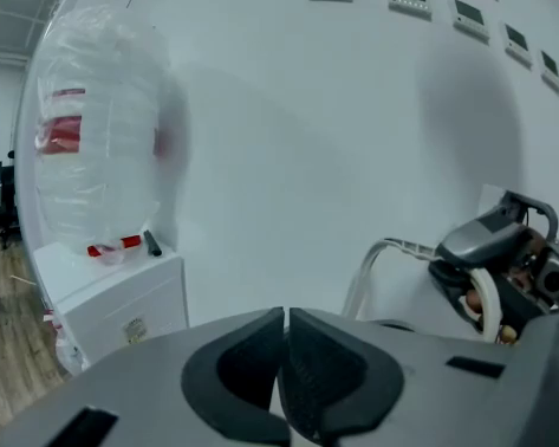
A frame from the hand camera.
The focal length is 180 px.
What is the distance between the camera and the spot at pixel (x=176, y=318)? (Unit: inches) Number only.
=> 16.5
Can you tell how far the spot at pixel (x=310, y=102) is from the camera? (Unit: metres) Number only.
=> 0.261
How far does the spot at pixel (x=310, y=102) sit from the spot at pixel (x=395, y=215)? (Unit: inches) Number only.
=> 9.3
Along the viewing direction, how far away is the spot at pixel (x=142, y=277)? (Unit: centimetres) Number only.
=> 30.3
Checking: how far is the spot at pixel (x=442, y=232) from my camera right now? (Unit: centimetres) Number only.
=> 23.9
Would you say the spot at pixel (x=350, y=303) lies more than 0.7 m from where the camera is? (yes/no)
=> No
